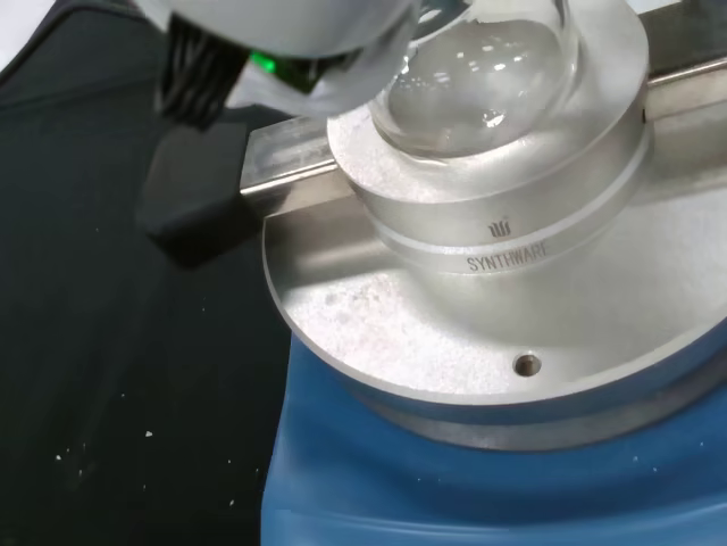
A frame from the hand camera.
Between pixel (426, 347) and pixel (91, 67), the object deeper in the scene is pixel (91, 67).
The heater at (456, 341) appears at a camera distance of 16.2cm.
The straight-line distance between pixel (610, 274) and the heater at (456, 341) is 3.8cm.
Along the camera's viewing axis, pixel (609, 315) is 15.2cm out.
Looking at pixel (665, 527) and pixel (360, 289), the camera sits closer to pixel (665, 527).
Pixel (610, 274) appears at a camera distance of 15.7cm.
